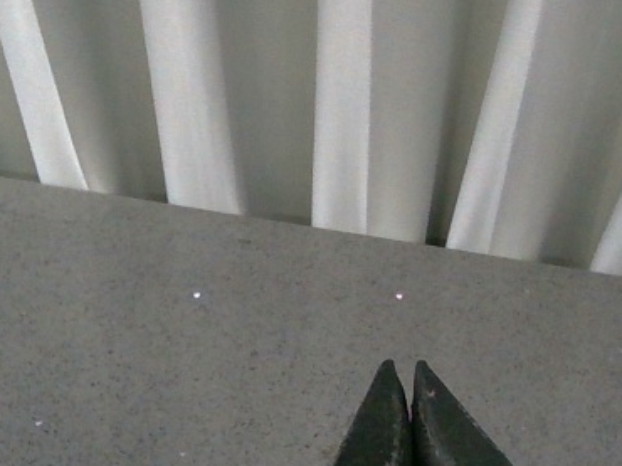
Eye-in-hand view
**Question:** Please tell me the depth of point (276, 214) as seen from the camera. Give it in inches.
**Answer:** Looks like 26.0 inches.

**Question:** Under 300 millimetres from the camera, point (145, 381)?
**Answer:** no

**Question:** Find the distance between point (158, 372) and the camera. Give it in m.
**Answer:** Looks like 0.466 metres.

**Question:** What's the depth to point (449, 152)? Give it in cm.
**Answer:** The depth is 60.0 centimetres.

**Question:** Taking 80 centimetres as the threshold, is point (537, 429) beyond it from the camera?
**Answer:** no

